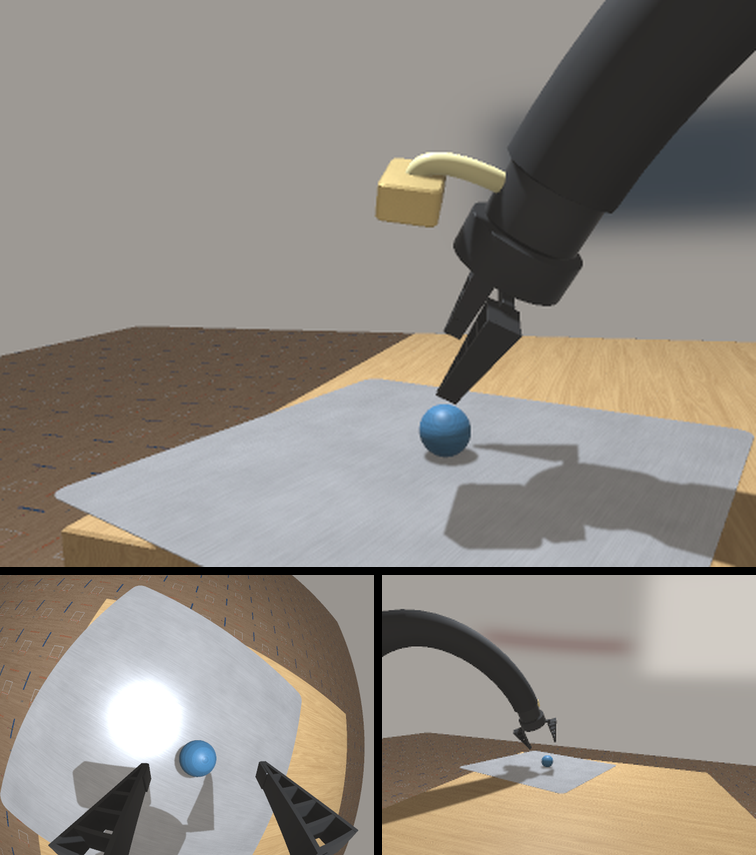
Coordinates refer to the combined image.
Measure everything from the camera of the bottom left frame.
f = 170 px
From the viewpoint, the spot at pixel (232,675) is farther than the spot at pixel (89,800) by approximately 0.09 m.
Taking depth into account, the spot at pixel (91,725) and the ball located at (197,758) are 0.12 m apart.
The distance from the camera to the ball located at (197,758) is 0.15 m.
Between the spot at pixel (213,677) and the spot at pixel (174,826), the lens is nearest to the spot at pixel (174,826).
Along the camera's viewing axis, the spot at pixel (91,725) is 0.16 m out.
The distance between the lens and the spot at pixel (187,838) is 0.17 m.
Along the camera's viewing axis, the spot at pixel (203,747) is 0.16 m out.
